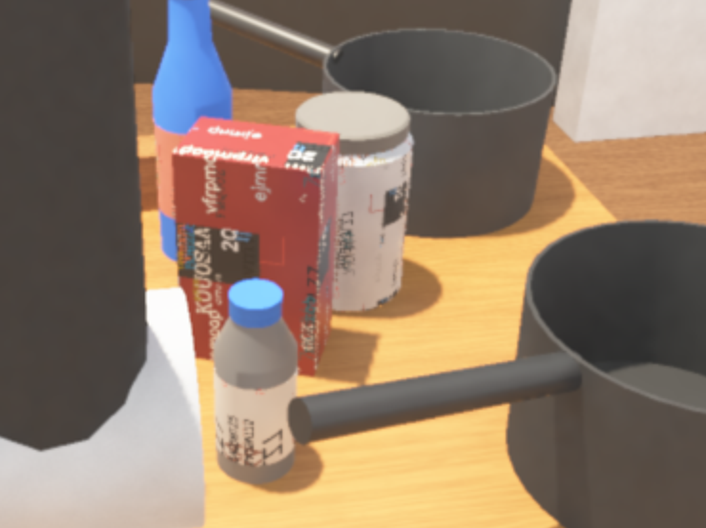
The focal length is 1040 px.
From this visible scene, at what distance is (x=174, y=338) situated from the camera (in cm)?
35.2

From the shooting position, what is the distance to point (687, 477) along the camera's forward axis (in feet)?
1.81

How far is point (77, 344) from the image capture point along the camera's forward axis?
30.4cm

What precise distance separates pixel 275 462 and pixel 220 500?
4.0 centimetres

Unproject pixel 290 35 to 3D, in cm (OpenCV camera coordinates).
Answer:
(-5.7, -20.9, 94.9)

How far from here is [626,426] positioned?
1.807 feet

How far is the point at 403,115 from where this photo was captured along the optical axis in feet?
2.44

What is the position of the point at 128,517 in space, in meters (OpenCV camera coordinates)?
(-0.077, 0.087, 0.352)

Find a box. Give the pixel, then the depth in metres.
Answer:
(256, 225), 0.663 metres

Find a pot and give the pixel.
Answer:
[451,151]

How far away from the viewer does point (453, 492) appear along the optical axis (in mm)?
631

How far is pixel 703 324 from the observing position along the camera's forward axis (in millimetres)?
721

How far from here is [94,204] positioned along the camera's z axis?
0.906 ft

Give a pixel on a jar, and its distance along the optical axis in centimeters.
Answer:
[365,193], 72.8 centimeters
